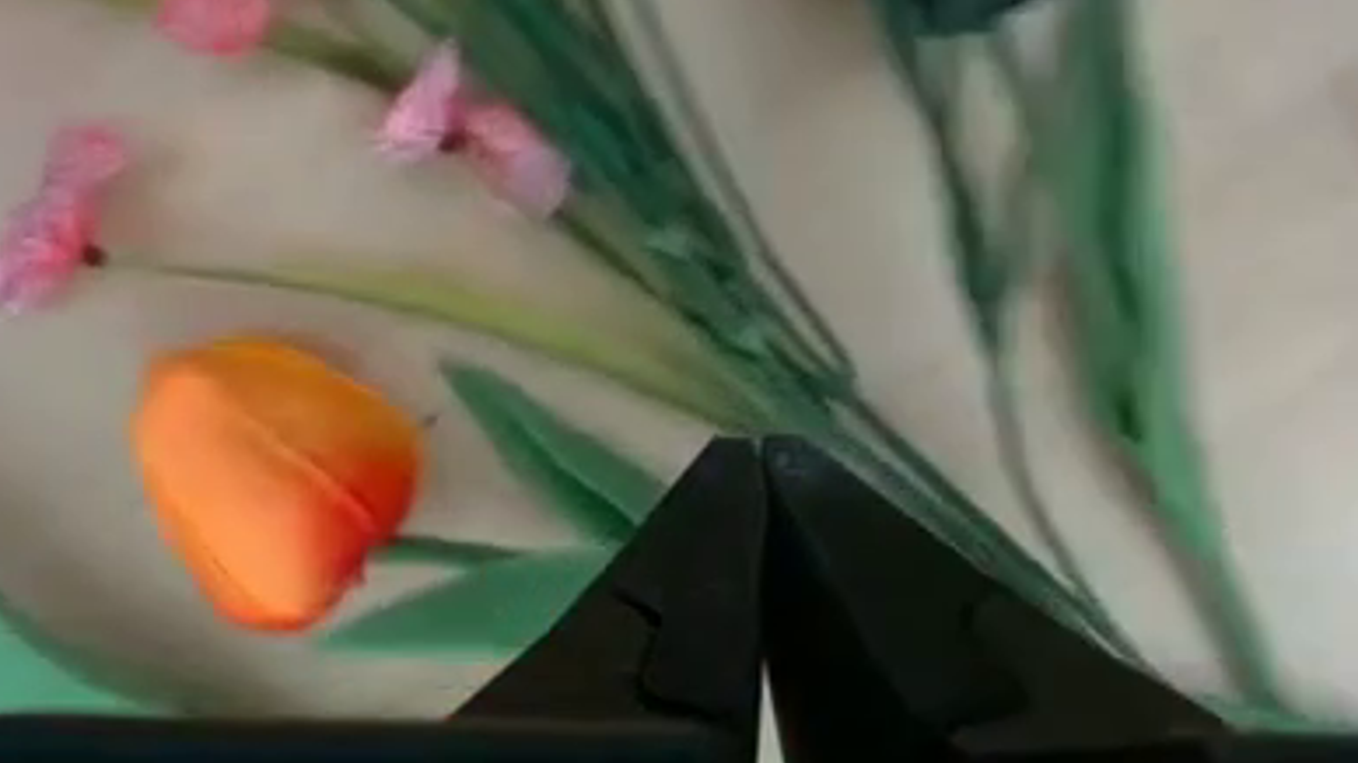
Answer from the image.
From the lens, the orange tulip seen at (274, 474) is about 167 mm away.
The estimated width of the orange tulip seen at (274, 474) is 45 mm.
